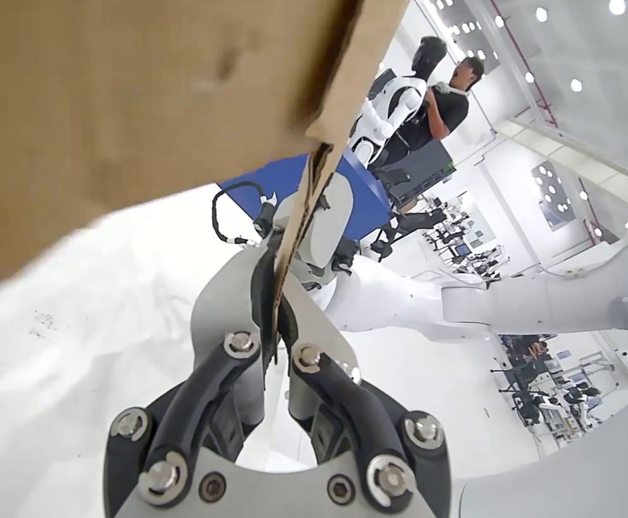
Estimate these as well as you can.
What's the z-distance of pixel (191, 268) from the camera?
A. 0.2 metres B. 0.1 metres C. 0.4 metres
C. 0.4 metres
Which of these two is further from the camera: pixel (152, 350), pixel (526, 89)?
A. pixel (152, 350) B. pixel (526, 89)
B. pixel (526, 89)
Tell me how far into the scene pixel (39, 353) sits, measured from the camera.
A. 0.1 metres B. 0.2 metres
B. 0.2 metres
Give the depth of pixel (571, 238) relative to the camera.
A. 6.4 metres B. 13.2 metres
A. 6.4 metres
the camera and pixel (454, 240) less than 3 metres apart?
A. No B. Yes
A. No
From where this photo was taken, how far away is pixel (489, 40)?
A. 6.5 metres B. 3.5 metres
A. 6.5 metres
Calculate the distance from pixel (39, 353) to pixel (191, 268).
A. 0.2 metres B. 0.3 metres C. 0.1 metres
A. 0.2 metres
